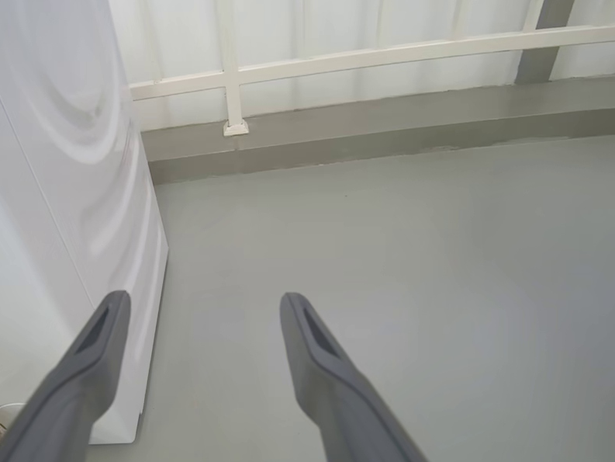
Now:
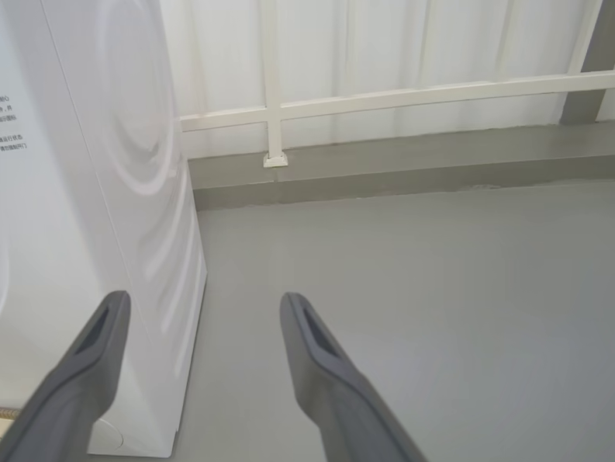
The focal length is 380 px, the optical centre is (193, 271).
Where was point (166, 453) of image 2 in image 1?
[128, 438]
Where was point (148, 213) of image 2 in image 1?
[91, 182]
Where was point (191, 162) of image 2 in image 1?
[146, 133]
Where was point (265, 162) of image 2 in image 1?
[225, 131]
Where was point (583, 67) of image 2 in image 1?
[538, 24]
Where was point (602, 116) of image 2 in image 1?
[555, 75]
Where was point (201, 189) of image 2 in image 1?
[157, 160]
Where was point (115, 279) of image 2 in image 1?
[53, 258]
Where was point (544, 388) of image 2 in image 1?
[507, 345]
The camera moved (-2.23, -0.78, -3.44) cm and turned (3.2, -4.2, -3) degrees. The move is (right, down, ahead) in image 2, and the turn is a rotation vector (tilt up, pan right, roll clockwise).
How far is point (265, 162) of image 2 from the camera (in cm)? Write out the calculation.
In image 1: (225, 131)
Lens distortion: small
With the camera's turn undone = (225, 131) rotated by (-3.2, 4.2, 3) degrees = (259, 156)
Disparity in x = 259 - 265 = -6 px, too small to triangulate
Depth by eye ≈ 119.5 cm
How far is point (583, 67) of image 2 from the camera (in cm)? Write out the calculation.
In image 1: (538, 24)
Lens distortion: too large to triangulate
Depth by eye ≈ 96.9 cm
